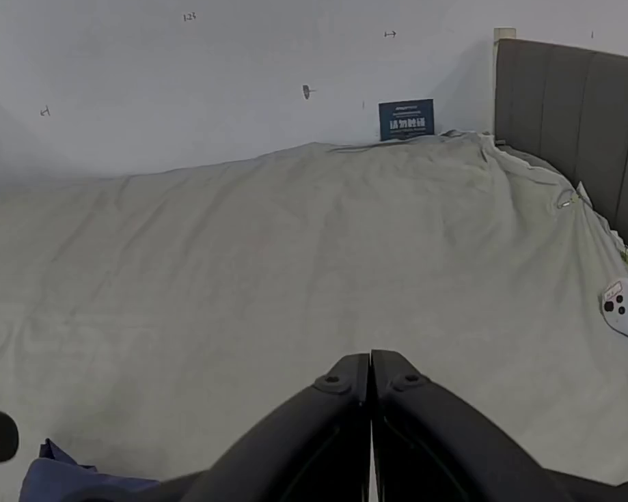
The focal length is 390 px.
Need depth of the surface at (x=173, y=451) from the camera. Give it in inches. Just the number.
15.3
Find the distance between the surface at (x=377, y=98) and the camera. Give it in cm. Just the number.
113.9
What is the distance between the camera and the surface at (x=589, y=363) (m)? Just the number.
0.368
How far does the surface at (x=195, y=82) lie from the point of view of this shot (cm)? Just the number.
112.5
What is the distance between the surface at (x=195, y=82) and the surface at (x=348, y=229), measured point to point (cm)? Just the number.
78.1
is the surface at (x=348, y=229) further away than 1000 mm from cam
No
